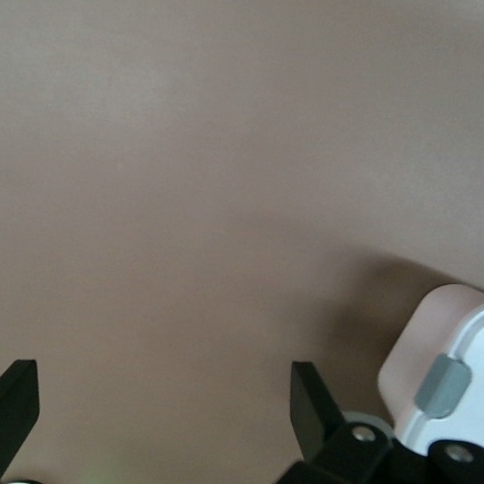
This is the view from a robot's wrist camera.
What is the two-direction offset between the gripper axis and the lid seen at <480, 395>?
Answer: Right 31.3 cm, down 14.4 cm.
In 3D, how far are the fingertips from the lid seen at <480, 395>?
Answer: 43.9 cm.
